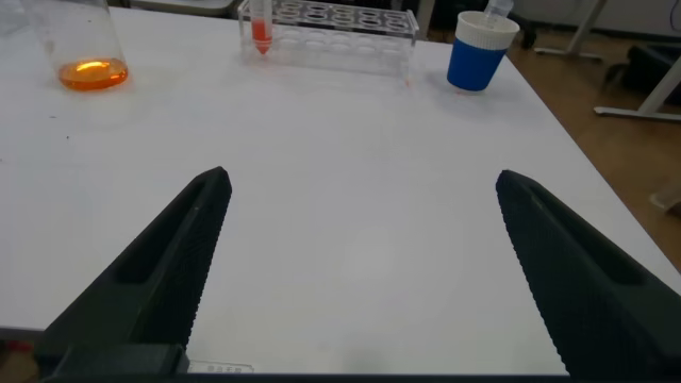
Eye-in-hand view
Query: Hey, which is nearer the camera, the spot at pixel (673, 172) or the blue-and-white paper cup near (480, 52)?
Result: the blue-and-white paper cup near (480, 52)
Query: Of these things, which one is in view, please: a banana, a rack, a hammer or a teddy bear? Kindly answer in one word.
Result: Rack
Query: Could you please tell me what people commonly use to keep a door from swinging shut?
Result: A doorstop
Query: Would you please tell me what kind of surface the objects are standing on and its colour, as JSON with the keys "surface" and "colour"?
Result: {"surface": "table", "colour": "white"}
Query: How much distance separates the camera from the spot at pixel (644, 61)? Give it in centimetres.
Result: 219.6 centimetres
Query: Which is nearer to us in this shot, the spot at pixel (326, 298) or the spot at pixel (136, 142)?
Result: the spot at pixel (326, 298)
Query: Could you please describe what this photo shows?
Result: The photo looks across a white table from between two dark gripper fingers. Towards the far side there are a clear container with orange liquid, a clear rack holding a tube with something red-orange in it, and a blue and white cup. Beyond the table, a brown floor and some furniture legs can be seen.
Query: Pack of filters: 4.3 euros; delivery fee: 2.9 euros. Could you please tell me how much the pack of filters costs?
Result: 4.3 euros
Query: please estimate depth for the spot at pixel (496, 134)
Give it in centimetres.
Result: 42.0 centimetres
